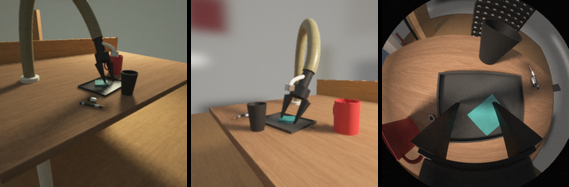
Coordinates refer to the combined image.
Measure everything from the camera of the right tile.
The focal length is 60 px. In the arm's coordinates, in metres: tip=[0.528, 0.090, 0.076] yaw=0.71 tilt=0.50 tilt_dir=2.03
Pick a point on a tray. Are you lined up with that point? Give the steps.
Tray: at (473, 95)
Spot straight below the gripper: (475, 102)
Offset right in the picture ≈ -0.004 m
Offset up in the picture ≈ 0.015 m
Picture right, in the arm's axes = (cos(yaw), sin(yaw)) = (cos(0.71), sin(0.71)) = (0.758, 0.652)
Picture up, in the arm's axes = (-sin(yaw), cos(yaw)) = (-0.652, 0.758)
Move = offset right · picture right + offset up · picture up = -0.004 · (0.758, 0.652) + 0.015 · (-0.652, 0.758) = (-0.013, 0.009) m
Target = tip + move = (0.528, 0.090) + (-0.013, 0.009) = (0.515, 0.099) m
Distance to move = √((-0.013)² + 0.009²) = 0.016 m
Lined up (within 0.02 m)? 0.016 < 0.02, so yes
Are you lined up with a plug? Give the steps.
Plug: at (533, 81)
Spot straight below the gripper: (475, 102)
Offset right in the picture ≈ 0.194 m
Offset up in the picture ≈ 0.054 m
Picture right, in the arm's axes = (cos(yaw), sin(yaw)) = (cos(0.71), sin(0.71)) = (0.758, 0.652)
Picture up, in the arm's axes = (-sin(yaw), cos(yaw)) = (-0.652, 0.758)
Move = offset right · picture right + offset up · picture up = 0.194 · (0.758, 0.652) + 0.054 · (-0.652, 0.758) = (0.112, 0.167) m
Target = tip + move = (0.528, 0.090) + (0.112, 0.167) = (0.640, 0.257) m
Distance to move = √(0.112² + 0.167²) = 0.201 m
Lined up (within 0.02 m)? 0.201 ≥ 0.02, so no
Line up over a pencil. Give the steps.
Pencil: at (533, 75)
Spot straight below the gripper: (475, 102)
Offset right in the picture ≈ 0.221 m
Offset up in the picture ≈ 0.083 m
Picture right, in the arm's axes = (cos(yaw), sin(yaw)) = (cos(0.71), sin(0.71)) = (0.758, 0.652)
Picture up, in the arm's axes = (-sin(yaw), cos(yaw)) = (-0.652, 0.758)
Move = offset right · picture right + offset up · picture up = 0.221 · (0.758, 0.652) + 0.083 · (-0.652, 0.758) = (0.113, 0.207) m
Target = tip + move = (0.528, 0.090) + (0.113, 0.207) = (0.641, 0.297) m
Distance to move = √(0.113² + 0.207²) = 0.236 m
Lined up already (within 0.02 m)? 0.236 ≥ 0.02, so no
